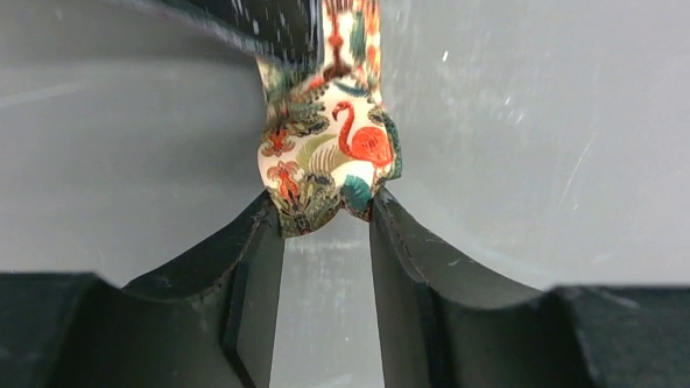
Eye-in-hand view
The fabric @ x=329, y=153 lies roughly 3.0 centimetres from the fingertips.
